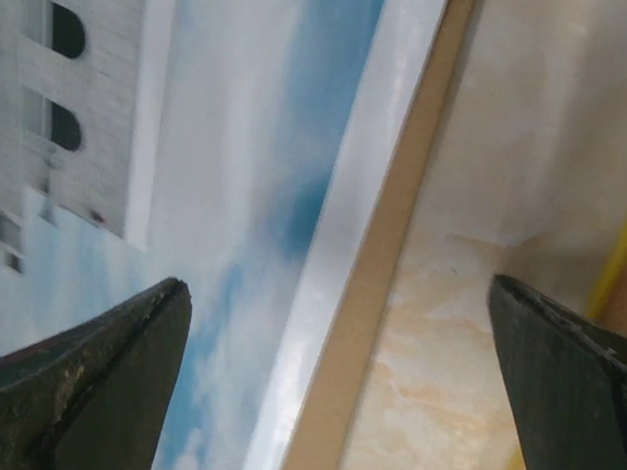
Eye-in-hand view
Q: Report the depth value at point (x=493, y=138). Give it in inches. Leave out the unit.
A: 5.1
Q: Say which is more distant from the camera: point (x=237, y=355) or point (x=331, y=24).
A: point (x=237, y=355)
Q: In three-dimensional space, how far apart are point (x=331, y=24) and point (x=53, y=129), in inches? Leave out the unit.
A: 4.7
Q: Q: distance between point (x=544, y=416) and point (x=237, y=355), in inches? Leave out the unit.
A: 4.7
